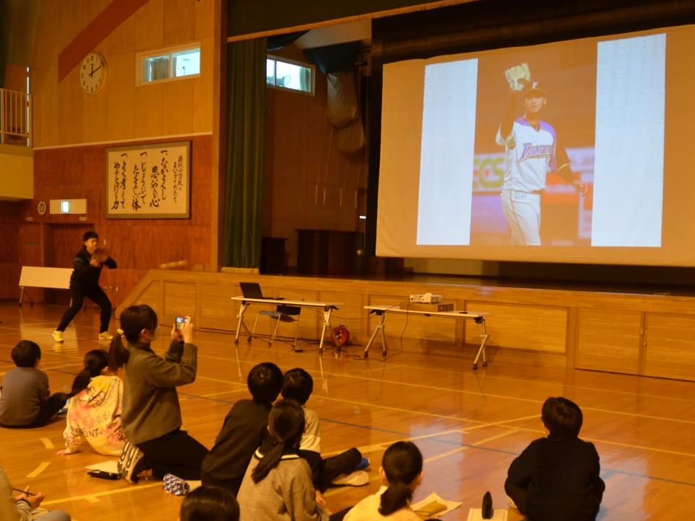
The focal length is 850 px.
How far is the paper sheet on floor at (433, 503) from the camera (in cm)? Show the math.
Endpoints: (411, 507), (461, 504)
True size ≈ 26.5 cm
Size in the image = √((461 - 411)² + (507 - 504)²) = 50 px
Depth = focal length · true size / size in the image = 850 · 26.5 / 50 = 450.5 cm
